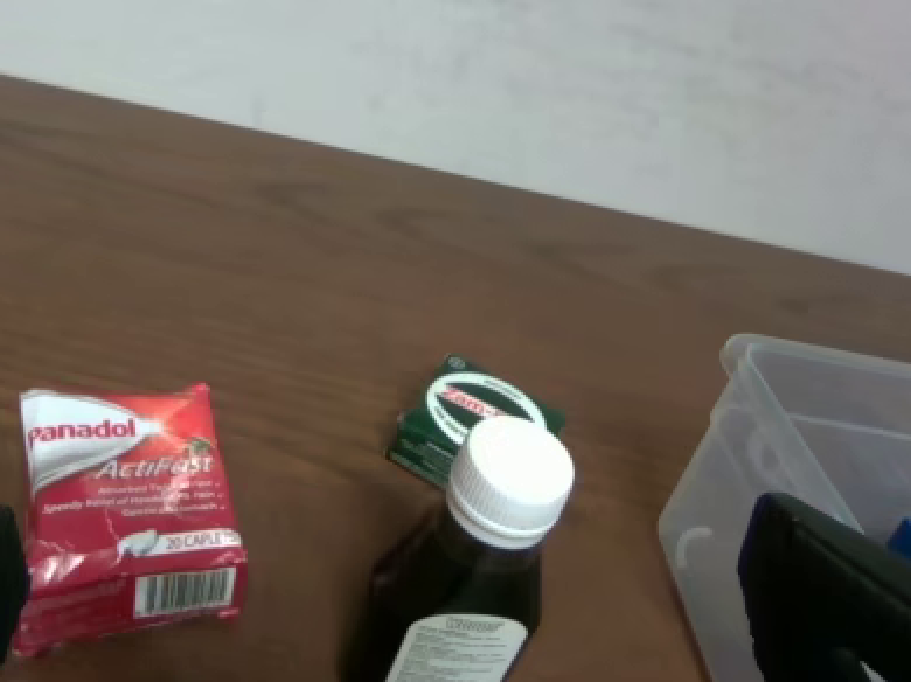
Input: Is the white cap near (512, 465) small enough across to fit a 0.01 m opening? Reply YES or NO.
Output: NO
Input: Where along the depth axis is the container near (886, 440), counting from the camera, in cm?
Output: Its depth is about 31.3 cm.
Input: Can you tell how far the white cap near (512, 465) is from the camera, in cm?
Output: Roughly 19.5 cm from the viewpoint.
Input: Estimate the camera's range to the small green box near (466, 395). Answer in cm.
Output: It's roughly 34.8 cm from the lens.
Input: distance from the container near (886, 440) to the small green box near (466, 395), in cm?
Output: About 17.5 cm, straight-line.
